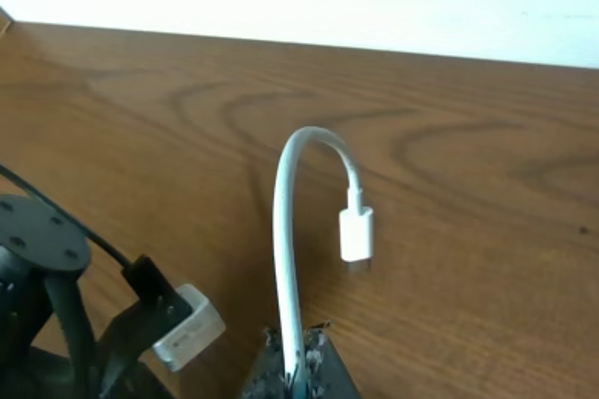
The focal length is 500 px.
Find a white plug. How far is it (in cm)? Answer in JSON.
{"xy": [200, 330], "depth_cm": 29.1}
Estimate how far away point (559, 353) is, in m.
0.308
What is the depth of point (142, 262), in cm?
30.8
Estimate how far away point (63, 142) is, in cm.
64.7
